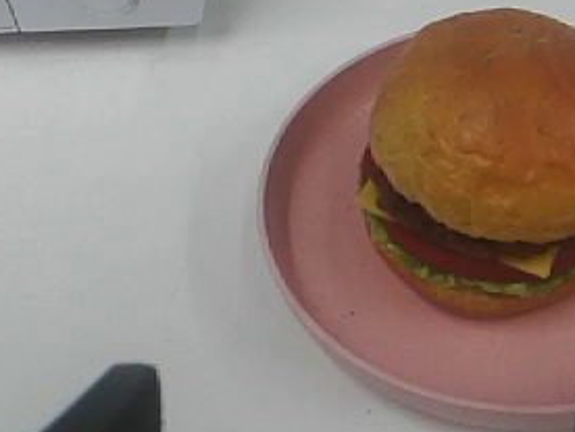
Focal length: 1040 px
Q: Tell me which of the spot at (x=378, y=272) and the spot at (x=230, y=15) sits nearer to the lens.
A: spot at (x=378, y=272)
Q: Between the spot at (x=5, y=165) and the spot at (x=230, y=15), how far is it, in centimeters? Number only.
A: 14
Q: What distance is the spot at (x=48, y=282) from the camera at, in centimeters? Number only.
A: 45
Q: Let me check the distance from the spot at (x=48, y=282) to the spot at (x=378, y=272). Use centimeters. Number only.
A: 14
